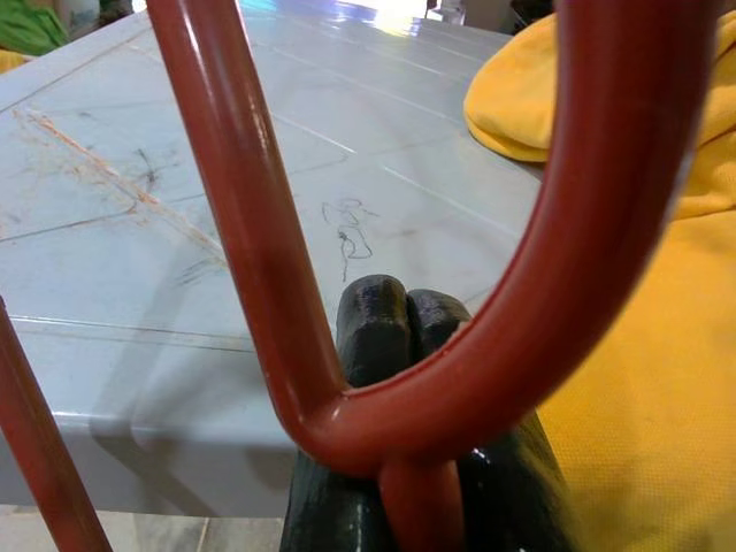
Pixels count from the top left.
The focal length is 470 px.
Q1. From the camera, how far is point [422, 426]? Measure in centimeters. No need to be exact. Spell it out.
A1. six centimetres

Q2. From where the camera is, is point [691, 268] the more distant one compared to point [204, 434]? (Y/N)
A2. Y

Q3. Work out how far point [367, 214] is from the camera's viewpoint. Measure in centimeters. No need to be exact. Spell it out.
A3. twenty-one centimetres

Q4. closest to cam between point [328, 163] and point [484, 83]?
A4. point [328, 163]

Q5. What distance is there between point [422, 426] and point [484, 83]? Measure in centimeters. No need to be exact. Spell it out.
A5. thirty-two centimetres

Q6. Measure point [367, 214] to point [691, 268], straight line. Measure in centimeters. No need to be exact. Spell it out.
A6. fourteen centimetres

Q7. Determine whether point [123, 71] is located at a distance greater than 50 centimetres from the camera. (Y/N)
A7. N

